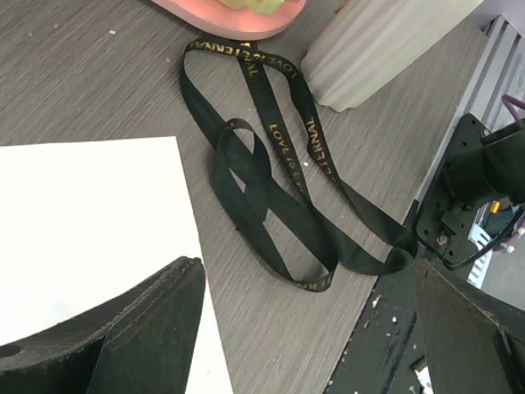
Question: In the left-right direction, how far is the paper at pixel (64, 224) from the fingers (millimeters)? Reply in plain English.
Answer: That's 188mm to the left.

Question: how far forward must the claw go to be level with the black ribbon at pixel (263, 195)
Use millimeters. Reply in plain English.
Answer: 199mm forward.

Question: I'm aiming for the black ribbon: left or right from here? Reply in plain English.
Answer: Left, no doubt.

